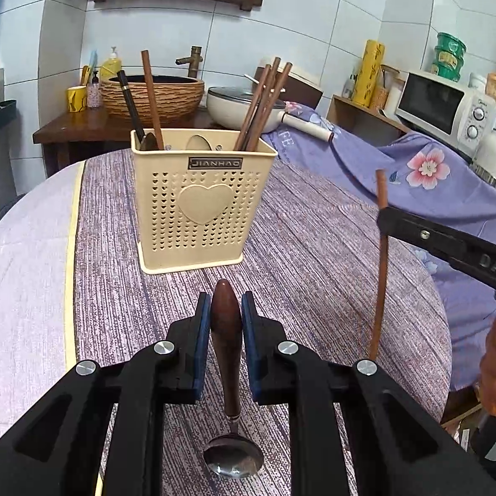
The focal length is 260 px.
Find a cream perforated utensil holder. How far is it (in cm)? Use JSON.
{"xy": [198, 201], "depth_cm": 25.2}
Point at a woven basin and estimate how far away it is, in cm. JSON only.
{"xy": [177, 95], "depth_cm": 71.8}
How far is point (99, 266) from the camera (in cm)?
28.8
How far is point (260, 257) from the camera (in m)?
0.354
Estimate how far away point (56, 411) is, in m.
0.047
